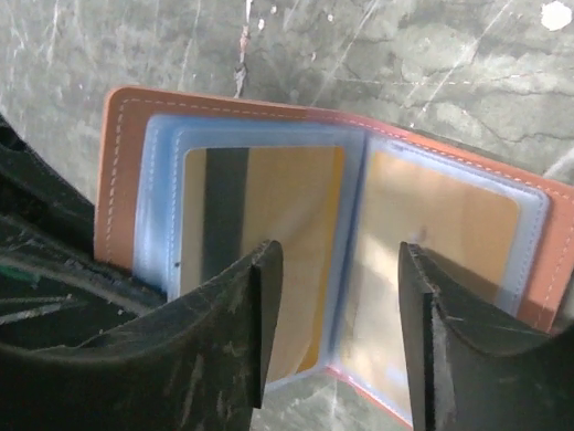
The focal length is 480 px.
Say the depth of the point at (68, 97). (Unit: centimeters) 33.5
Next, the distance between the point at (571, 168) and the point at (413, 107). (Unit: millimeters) 51
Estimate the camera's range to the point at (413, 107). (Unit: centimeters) 14.6
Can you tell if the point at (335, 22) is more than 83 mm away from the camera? Yes
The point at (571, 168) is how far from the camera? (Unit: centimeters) 11.5
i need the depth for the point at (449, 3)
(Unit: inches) 5.1
